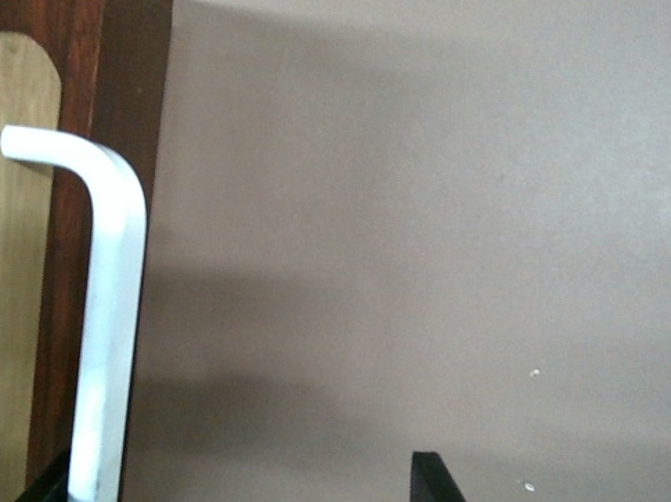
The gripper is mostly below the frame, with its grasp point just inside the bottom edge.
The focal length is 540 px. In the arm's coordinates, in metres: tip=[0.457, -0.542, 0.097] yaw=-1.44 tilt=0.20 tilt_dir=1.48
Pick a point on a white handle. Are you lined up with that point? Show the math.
White handle: pixel (111, 181)
Where the gripper would land: (307, 390)
Offset right in the image ≈ -0.021 m
Offset up in the image ≈ 0.086 m
Image right, in the arm's axes = (cos(yaw), sin(yaw)) = (cos(-1.44), sin(-1.44)) = (0.130, -0.991)
Image up, in the arm's axes = (-sin(yaw), cos(yaw)) = (0.991, 0.130)
Move = offset right × image right + offset up × image up = -0.021 × (0.130, -0.991) + 0.086 × (0.991, 0.130) = (0.082, 0.032) m
Goal = tip + move = (0.457, -0.542) + (0.082, 0.032) = (0.539, -0.510) m
Length of the move = √(0.082² + 0.032²) = 0.088 m
Lined up (within 0.02 m)? 0.088 ≥ 0.02, so no
